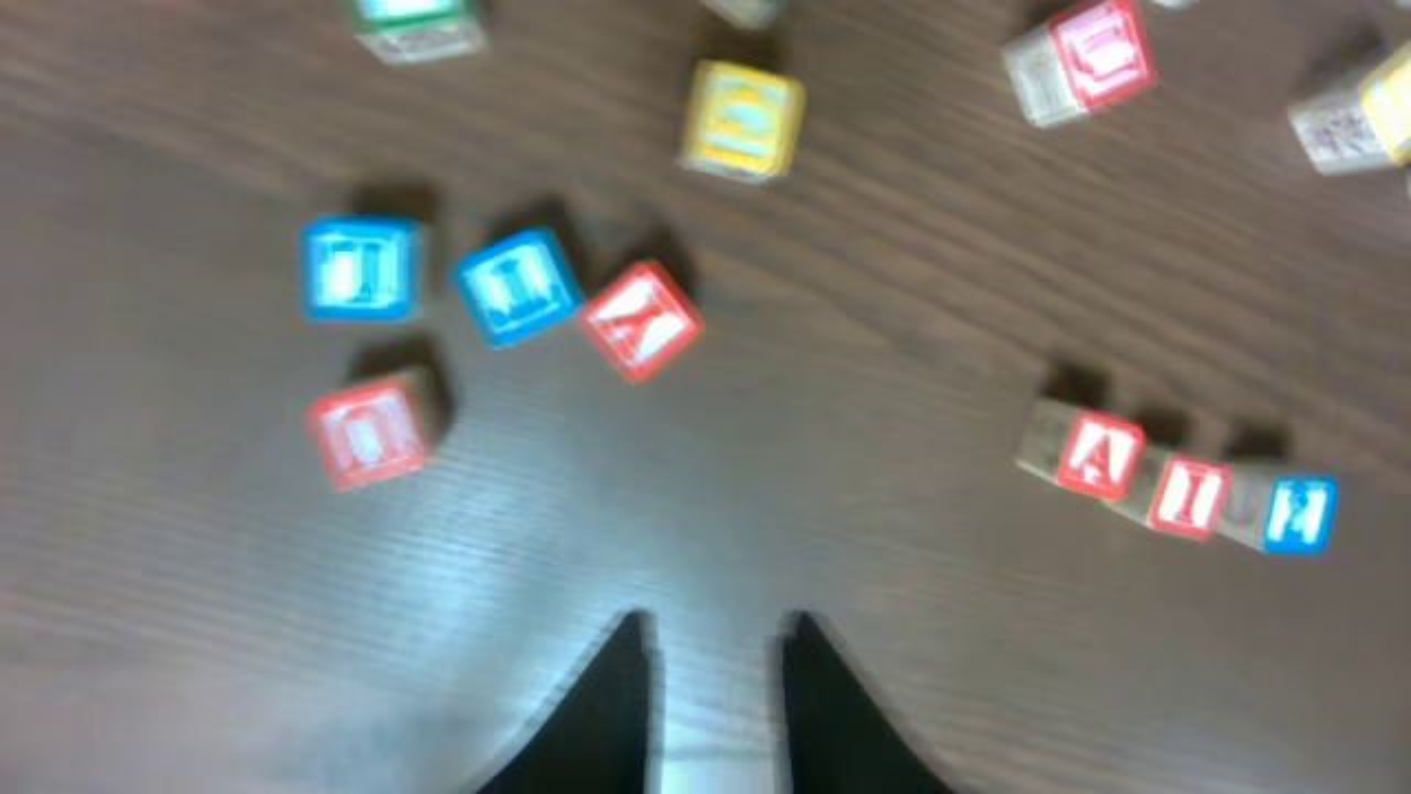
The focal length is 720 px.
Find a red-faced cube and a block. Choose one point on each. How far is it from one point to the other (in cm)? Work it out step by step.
Red-faced cube: pixel (369, 417), depth ~ 23.3 cm
Block: pixel (746, 100), depth ~ 23.1 cm
Gap across the image ~ 16.0 cm
Depth gap = 23.3 - 23.1 = 0.2 cm
Distance = sqrt(gap across the image**2 + depth gap**2) = sqrt(16.0**2 + 0.2**2) = 16.0 cm
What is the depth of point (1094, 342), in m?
0.297
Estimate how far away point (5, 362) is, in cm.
24.3
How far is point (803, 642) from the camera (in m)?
0.084
